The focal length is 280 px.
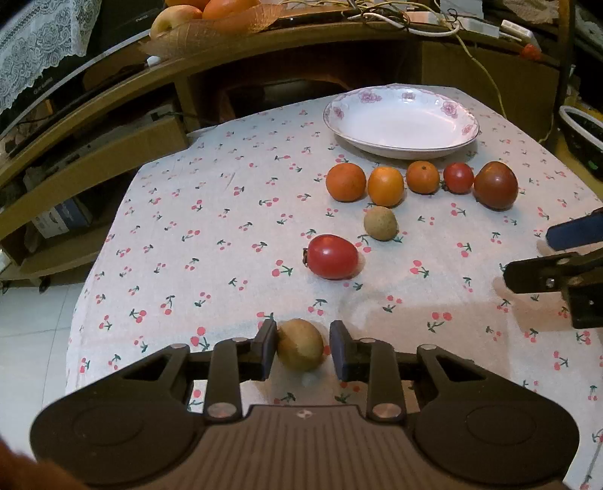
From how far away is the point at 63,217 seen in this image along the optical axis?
0.52m

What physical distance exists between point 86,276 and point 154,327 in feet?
2.08

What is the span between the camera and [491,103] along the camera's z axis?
42.6 cm

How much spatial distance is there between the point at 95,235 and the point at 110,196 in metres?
0.14

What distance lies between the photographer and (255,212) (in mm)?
256

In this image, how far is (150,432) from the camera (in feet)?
0.15

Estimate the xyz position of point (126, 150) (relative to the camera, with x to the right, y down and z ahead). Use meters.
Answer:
(-0.280, -0.176, 0.355)

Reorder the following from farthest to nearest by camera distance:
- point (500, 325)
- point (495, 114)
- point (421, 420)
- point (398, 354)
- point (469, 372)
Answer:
point (495, 114)
point (500, 325)
point (398, 354)
point (469, 372)
point (421, 420)

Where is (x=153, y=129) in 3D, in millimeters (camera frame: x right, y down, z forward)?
(-224, -197, 342)

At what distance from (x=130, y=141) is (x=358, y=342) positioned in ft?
1.42

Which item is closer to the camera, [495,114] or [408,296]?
[408,296]

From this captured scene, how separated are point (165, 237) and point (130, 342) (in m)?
0.11

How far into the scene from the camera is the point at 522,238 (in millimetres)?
187

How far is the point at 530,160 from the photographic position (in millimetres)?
247

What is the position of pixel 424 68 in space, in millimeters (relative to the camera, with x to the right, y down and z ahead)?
(220, -351, 387)

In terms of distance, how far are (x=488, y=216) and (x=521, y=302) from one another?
8.8 cm

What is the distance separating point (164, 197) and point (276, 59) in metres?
0.36

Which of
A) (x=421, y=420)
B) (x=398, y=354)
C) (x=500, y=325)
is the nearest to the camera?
(x=421, y=420)

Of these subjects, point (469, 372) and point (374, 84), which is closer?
point (469, 372)

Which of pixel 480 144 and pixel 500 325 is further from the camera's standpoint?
pixel 480 144

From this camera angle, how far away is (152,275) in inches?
8.75

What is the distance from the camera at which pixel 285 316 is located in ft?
0.60

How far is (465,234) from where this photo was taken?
202 mm
